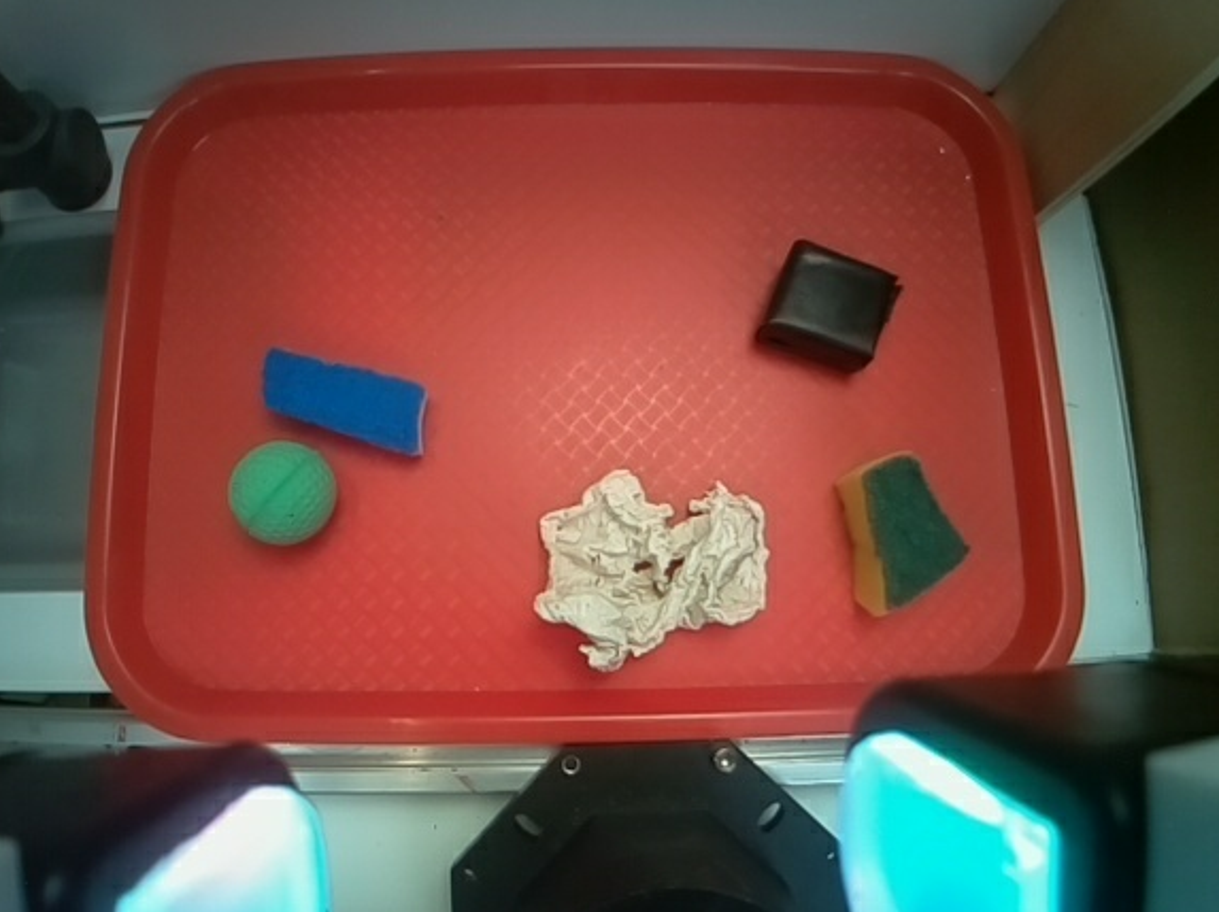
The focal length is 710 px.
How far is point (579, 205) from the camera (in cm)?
31.4
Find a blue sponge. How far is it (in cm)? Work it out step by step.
Position in the image: (343, 402)
Opposite edges: (336, 432), (354, 367)
Size in the image = √((354 − 336)² + (432 − 367)²) = 67 px
True size ≈ 2.8 cm
Depth = focal length × true size / size in the image = 710 × 2.8 / 67 = 29.7 cm
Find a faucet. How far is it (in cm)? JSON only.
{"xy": [18, 132], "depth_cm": 28.5}
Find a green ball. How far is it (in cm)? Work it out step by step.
Position in the image: (284, 494)
Opposite edges: (228, 493), (337, 493)
Size in the image = 337 − 228 = 109 px
True size ≈ 3.9 cm
Depth = focal length × true size / size in the image = 710 × 3.9 / 109 = 25.4 cm
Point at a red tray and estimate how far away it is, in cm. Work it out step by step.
Position in the image: (581, 79)
Opposite edges: (98, 397), (1058, 397)
Size in the image = 1058 − 98 = 960 px
True size ≈ 41.5 cm
Depth = focal length × true size / size in the image = 710 × 41.5 / 960 = 30.7 cm
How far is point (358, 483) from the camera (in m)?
0.30
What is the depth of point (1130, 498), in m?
0.31
